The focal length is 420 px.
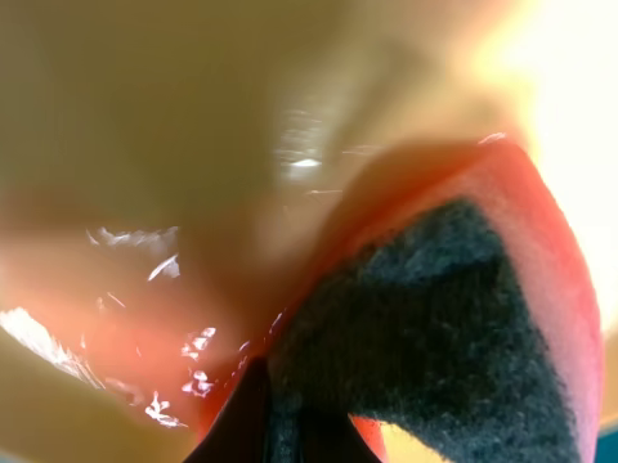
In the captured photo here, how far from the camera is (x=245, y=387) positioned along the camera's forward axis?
7.6 centimetres

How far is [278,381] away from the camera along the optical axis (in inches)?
3.12

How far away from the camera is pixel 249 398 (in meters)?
0.072

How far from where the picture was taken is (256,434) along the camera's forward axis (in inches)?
2.43

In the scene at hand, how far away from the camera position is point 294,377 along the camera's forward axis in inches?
3.09

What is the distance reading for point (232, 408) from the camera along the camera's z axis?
6.9cm

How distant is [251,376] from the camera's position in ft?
0.268

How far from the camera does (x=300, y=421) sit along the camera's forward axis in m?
0.067

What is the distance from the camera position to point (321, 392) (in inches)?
2.93
